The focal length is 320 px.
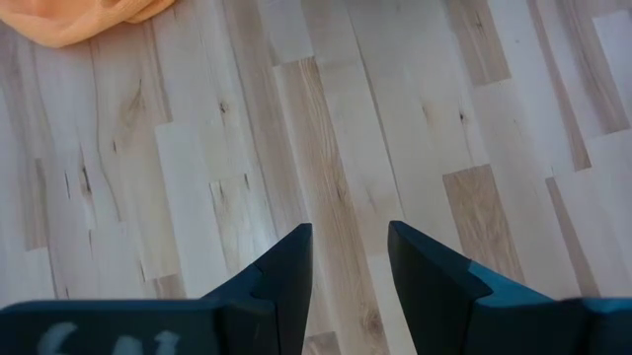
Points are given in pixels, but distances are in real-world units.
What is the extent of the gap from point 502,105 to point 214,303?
33.6cm

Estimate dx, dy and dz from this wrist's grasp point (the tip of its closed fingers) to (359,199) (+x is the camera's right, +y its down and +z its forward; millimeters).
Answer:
(28, -1, 193)

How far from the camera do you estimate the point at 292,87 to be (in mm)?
317

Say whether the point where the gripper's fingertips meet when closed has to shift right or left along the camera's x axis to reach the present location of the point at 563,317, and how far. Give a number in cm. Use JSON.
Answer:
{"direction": "right", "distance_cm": 1.9}

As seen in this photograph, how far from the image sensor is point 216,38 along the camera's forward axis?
327 mm

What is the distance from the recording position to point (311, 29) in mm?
322

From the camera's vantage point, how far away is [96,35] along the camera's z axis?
337 mm

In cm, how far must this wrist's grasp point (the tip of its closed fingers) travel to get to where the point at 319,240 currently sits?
19.6

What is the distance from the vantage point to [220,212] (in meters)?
0.310

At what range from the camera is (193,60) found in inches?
12.87

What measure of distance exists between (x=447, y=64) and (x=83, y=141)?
37.5 cm

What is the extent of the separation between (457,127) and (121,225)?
0.341 metres

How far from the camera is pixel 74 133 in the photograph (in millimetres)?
328

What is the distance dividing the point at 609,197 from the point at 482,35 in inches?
7.48

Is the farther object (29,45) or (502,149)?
(29,45)

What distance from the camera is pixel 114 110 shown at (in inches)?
12.89

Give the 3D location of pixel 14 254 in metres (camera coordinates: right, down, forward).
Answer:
(-0.307, 0.075, 0.319)

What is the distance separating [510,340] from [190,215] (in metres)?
0.306

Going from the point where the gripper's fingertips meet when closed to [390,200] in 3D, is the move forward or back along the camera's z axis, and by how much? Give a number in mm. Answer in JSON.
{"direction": "forward", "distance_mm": 191}

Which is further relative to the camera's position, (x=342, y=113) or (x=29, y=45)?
(x=29, y=45)

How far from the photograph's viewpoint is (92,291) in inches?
12.24

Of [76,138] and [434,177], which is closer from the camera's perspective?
[434,177]

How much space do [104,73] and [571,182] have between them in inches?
18.64

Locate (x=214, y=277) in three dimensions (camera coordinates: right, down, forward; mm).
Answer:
(-100, 92, 305)

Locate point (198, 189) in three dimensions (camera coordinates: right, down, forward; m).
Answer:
(-0.118, 0.009, 0.314)
